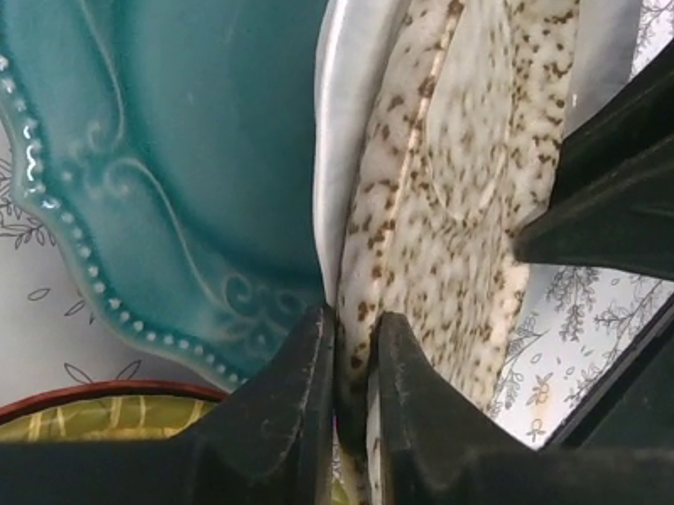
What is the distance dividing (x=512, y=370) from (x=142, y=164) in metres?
0.19

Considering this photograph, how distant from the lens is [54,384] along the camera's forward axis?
0.20 meters

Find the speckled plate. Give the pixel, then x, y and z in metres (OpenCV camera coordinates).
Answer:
(460,122), at (0.031, -0.033, 0.168)

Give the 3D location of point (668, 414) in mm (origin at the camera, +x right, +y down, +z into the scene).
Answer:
(175, 86, 343)

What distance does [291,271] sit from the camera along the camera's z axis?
0.20m

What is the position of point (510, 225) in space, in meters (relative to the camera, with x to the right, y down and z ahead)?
(0.055, -0.009, 0.208)

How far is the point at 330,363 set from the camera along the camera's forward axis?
11.9 cm

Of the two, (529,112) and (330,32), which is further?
(529,112)

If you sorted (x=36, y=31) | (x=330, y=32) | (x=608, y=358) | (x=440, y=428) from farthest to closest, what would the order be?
(x=608, y=358)
(x=36, y=31)
(x=330, y=32)
(x=440, y=428)

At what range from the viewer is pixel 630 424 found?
0.33m

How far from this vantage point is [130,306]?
163 millimetres

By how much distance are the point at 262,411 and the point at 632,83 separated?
0.564 ft

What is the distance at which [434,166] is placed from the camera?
6.22 inches

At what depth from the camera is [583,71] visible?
219 mm

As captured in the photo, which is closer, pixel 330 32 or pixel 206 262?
pixel 330 32

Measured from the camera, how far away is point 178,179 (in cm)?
18.2

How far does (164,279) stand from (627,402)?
0.26 metres

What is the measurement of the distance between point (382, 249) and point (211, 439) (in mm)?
54
